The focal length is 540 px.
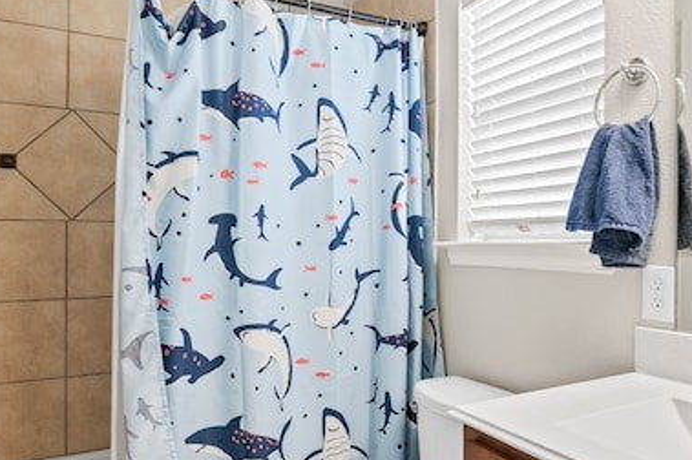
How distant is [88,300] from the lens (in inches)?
85.0

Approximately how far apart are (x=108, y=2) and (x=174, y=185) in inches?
43.6

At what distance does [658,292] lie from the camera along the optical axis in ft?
3.97

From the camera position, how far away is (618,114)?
4.39 feet

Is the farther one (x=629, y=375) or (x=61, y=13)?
(x=61, y=13)

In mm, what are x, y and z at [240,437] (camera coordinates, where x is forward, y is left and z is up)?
(1603, 314, -619)

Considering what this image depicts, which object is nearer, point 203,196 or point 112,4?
point 203,196

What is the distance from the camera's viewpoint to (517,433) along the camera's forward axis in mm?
852

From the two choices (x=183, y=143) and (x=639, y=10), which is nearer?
(x=639, y=10)

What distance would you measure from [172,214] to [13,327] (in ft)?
3.12

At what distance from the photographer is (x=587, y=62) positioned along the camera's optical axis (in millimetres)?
1450

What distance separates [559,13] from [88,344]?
2.03 metres

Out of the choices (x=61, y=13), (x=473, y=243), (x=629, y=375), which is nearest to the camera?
(x=629, y=375)

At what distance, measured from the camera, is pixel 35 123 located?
82.2 inches

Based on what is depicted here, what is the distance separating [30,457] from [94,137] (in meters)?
1.24

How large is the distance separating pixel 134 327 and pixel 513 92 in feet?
4.36

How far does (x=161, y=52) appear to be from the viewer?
162cm

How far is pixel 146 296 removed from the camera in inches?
59.2

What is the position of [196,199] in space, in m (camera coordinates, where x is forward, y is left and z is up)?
(1.59, 0.43, 0.09)

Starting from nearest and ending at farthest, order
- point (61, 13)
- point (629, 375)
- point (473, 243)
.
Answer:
point (629, 375) < point (473, 243) < point (61, 13)

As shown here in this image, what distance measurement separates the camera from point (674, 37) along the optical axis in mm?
1213

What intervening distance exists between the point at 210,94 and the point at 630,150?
1148 mm

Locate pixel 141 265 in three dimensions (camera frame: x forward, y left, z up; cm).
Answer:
(151, 56, -10)
